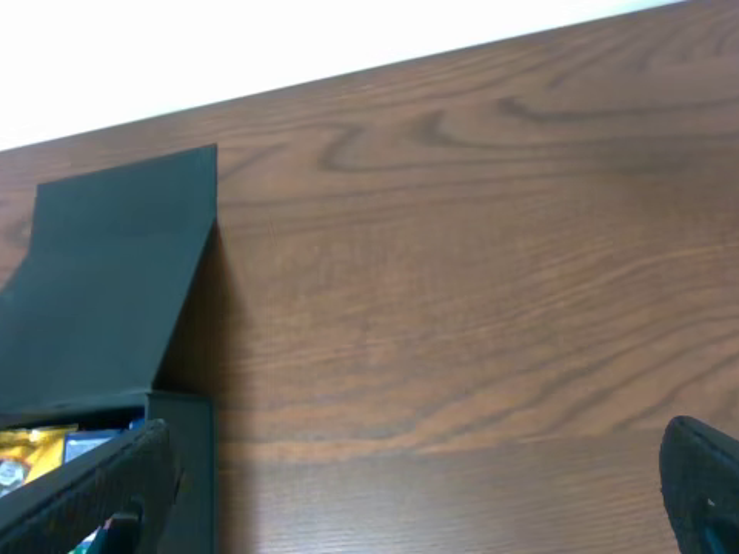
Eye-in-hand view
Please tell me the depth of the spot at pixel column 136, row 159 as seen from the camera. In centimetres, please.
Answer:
52 cm
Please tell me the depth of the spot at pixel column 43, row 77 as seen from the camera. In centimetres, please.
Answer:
50 cm
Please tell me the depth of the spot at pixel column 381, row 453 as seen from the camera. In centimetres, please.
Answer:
37 cm
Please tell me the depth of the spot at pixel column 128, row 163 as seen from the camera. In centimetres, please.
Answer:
52 cm
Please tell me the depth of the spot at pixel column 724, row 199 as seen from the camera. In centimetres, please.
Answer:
36 cm
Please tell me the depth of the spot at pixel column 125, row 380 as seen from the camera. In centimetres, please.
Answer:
36 cm
